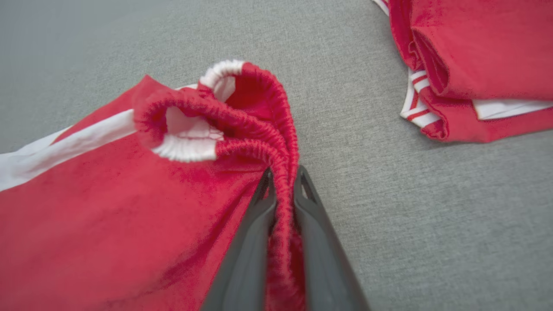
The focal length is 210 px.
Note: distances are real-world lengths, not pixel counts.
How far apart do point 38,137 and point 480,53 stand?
0.367 meters

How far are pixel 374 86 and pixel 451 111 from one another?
0.167ft

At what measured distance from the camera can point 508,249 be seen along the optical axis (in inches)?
4.12

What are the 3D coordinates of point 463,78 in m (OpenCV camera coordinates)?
(0.103, -0.042, 0.113)

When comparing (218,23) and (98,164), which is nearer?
(98,164)

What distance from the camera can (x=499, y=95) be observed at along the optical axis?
0.376 feet

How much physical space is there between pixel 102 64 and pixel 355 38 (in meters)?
0.263

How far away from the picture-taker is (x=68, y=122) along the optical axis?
196 millimetres

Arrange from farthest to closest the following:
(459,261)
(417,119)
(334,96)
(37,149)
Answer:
(37,149)
(334,96)
(417,119)
(459,261)

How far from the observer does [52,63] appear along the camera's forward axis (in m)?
0.258

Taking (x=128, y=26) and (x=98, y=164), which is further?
(x=128, y=26)

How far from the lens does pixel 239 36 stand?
202 millimetres

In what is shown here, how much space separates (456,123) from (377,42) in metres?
0.093

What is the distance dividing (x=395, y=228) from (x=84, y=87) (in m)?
0.305

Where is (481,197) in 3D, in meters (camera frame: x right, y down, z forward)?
(0.116, 0.025, 0.116)

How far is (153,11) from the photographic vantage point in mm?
265

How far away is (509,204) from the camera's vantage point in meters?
0.112

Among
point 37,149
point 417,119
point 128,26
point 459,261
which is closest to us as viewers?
point 459,261

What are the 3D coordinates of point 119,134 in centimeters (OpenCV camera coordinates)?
(-10.7, -1.3, 14.3)

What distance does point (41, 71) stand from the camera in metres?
0.256

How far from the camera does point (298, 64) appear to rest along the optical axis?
17.4 cm

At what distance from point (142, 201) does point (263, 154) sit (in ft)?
0.264
